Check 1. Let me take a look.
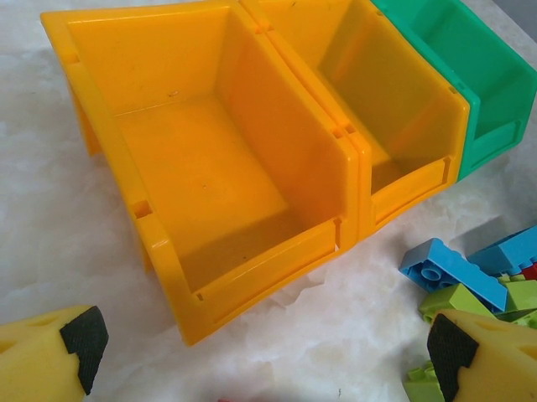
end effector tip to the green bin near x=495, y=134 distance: 31.4cm
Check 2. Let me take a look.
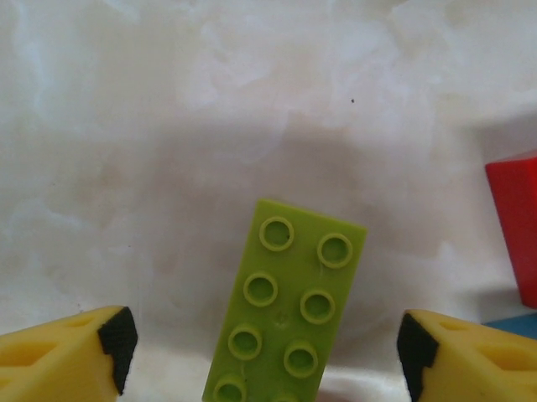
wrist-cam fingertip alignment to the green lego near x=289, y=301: Right by 0.6cm, then up by 1.0cm
